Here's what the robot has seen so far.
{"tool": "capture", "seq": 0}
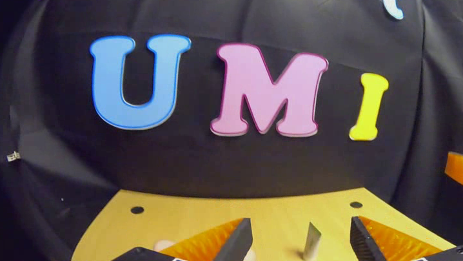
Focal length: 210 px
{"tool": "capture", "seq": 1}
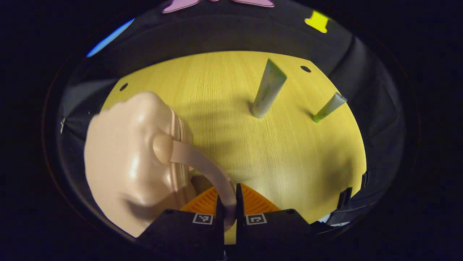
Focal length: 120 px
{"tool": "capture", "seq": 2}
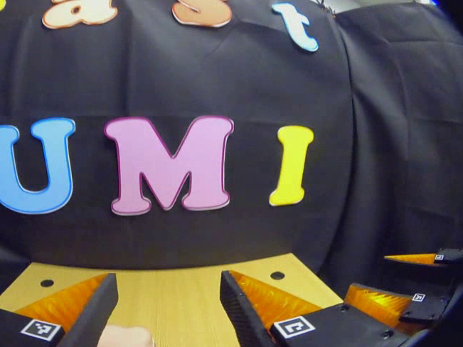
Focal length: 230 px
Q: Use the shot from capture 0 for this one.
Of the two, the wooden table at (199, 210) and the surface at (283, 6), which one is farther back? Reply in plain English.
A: The more distant is the wooden table at (199, 210).
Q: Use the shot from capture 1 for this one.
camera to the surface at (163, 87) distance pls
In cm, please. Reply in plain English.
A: Looks like 27 centimeters.
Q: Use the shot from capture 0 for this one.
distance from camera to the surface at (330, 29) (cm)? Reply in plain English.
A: The depth is 58 centimeters.
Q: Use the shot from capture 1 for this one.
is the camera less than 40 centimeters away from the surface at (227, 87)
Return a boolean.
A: True
